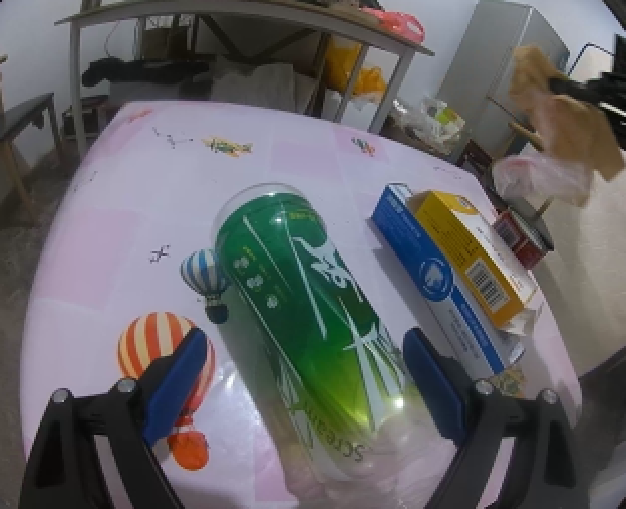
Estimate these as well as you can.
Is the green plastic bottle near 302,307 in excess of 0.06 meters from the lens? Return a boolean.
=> true
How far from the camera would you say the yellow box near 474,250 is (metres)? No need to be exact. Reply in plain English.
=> 0.17 meters or so.
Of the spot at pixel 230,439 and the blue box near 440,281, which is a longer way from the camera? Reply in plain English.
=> Farther: the blue box near 440,281
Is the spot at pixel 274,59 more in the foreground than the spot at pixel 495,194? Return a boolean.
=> false
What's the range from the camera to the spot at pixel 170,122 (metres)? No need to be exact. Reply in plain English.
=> Close to 0.32 meters.
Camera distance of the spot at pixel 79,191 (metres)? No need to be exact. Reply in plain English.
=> 0.19 meters.
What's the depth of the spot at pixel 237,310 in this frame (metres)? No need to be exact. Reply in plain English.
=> It's 0.16 meters away.
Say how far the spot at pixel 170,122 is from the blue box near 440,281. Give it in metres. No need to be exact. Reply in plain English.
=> Somewhere around 0.40 meters.
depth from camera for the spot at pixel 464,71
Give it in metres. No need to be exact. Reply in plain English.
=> It's roughly 1.37 meters from the lens.
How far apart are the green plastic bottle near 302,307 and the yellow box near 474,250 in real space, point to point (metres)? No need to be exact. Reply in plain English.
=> The distance is about 0.13 meters.
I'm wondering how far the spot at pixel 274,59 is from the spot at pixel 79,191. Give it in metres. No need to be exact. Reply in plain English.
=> Roughly 1.51 meters in a straight line.
